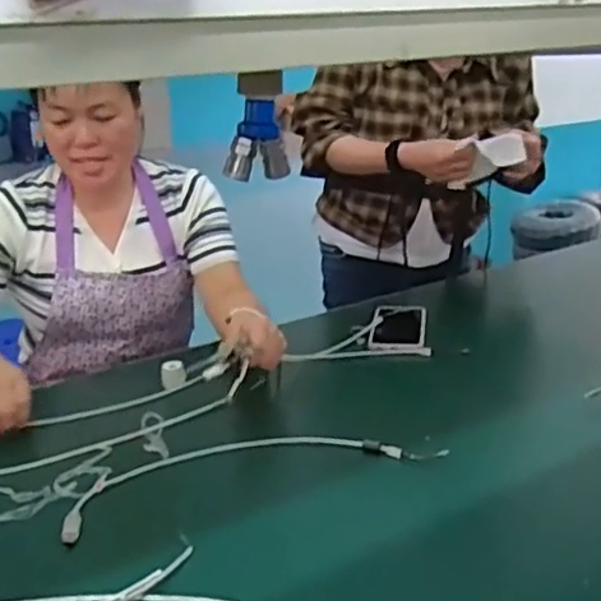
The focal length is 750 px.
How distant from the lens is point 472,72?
4.626 feet

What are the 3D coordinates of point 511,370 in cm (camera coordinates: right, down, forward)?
(42.5, 14.1, 155.4)

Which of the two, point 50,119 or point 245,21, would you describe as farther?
point 50,119

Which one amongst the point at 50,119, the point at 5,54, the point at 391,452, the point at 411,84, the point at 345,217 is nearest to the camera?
the point at 5,54

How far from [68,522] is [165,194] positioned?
24.88 inches

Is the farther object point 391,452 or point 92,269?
point 92,269

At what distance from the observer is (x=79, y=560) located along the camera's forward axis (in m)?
0.748

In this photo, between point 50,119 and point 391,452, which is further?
point 50,119

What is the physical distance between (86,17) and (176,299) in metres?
0.922

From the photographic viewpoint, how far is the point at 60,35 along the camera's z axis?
36.2cm

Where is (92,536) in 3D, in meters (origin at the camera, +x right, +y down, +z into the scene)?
(-0.213, 0.242, 0.775)

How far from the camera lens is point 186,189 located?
49.00 inches

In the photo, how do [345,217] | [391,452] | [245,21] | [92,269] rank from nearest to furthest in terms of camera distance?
1. [245,21]
2. [391,452]
3. [92,269]
4. [345,217]

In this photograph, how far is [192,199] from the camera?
1.243 metres

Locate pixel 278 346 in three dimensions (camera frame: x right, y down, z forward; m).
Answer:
(-0.029, 0.060, 0.990)

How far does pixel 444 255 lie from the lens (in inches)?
59.84

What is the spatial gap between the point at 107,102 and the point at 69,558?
2.058ft

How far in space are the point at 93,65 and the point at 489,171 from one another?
973mm

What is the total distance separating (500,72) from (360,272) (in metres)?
0.472

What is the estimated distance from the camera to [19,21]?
348 millimetres

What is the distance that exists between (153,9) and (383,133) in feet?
3.403

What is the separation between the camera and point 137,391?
1.100 meters

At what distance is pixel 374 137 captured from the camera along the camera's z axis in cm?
138.7
